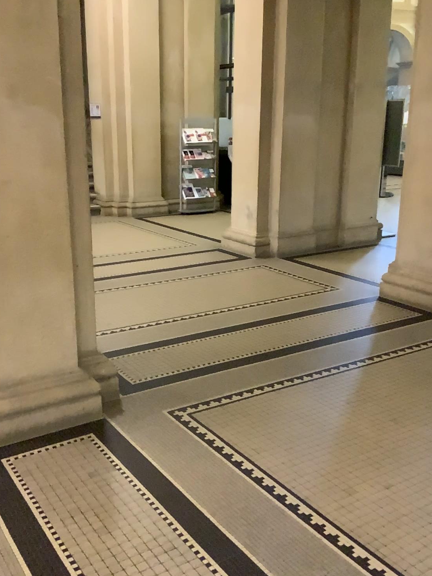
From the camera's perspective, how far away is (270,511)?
2625mm

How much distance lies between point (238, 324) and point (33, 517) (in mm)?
2641

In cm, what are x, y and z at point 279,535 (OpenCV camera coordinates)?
(25, 98, 248)

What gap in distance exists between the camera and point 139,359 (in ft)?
14.0

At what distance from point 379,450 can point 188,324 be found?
213 cm

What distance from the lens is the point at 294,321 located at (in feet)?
16.5

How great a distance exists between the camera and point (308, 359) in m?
4.30

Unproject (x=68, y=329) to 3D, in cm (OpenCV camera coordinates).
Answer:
(-80, 23, 336)

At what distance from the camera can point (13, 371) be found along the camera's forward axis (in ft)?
10.5

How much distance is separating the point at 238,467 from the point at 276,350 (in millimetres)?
1587

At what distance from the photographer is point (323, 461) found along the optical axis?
301cm

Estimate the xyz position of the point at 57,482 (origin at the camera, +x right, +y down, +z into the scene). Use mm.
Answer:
(-717, 876, 2790)

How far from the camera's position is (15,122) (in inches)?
115

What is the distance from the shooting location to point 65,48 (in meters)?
3.14

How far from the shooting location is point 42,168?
3.08m

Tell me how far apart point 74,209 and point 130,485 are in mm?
1469

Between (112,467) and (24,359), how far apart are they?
759mm
